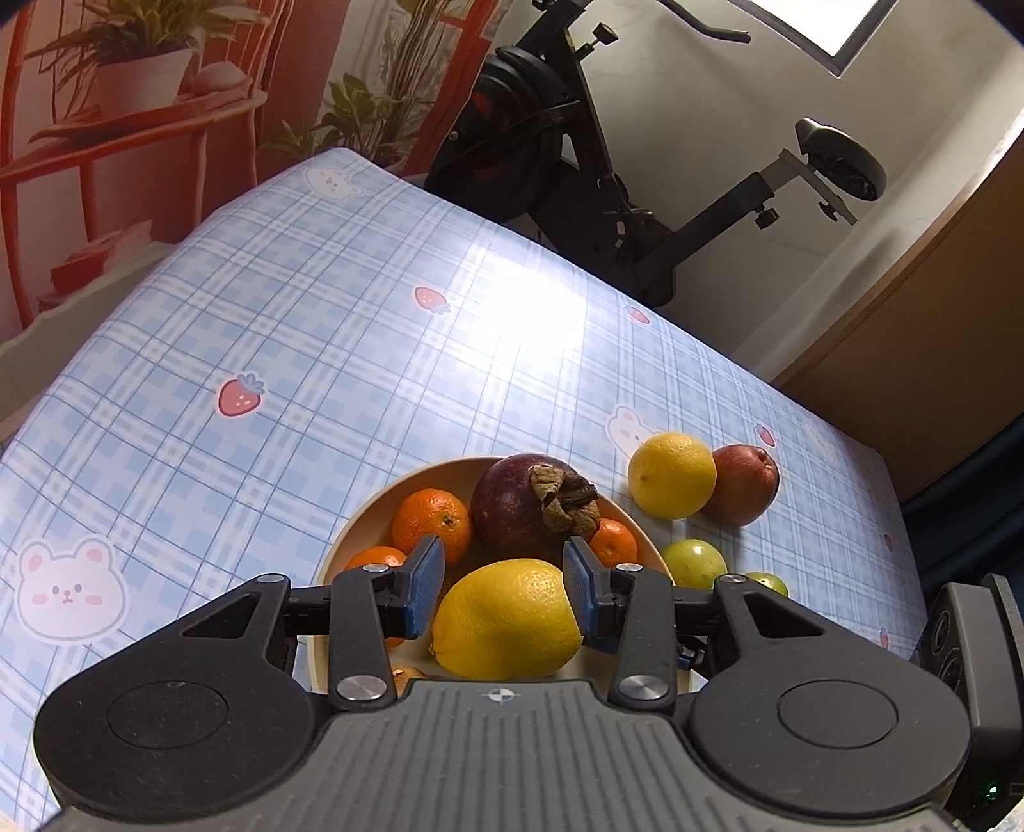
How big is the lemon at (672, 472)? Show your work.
Real span ≈ 5.5 cm
Endpoints: (672, 432), (672, 519)
Span in pixels = 519 − 432 = 87 px
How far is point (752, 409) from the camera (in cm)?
45.5
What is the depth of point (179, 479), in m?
0.196
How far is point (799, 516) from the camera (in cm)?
38.9
